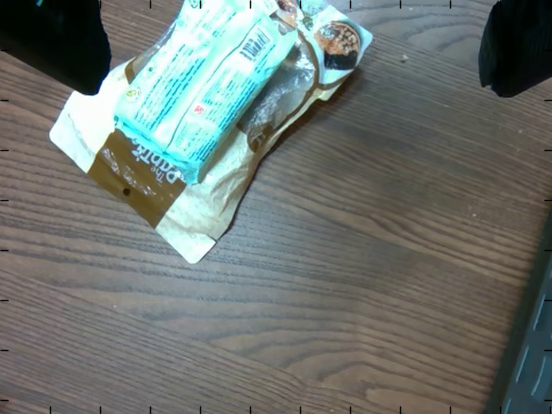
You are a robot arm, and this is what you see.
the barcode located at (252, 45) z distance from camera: 257 mm.
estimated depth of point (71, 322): 312 mm.
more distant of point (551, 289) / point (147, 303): Point (147, 303).
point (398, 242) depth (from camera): 289 mm.
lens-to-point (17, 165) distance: 325 mm.
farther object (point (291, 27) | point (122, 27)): Point (122, 27).
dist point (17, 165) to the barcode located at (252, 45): 222 mm.
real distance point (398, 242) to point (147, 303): 205 mm.
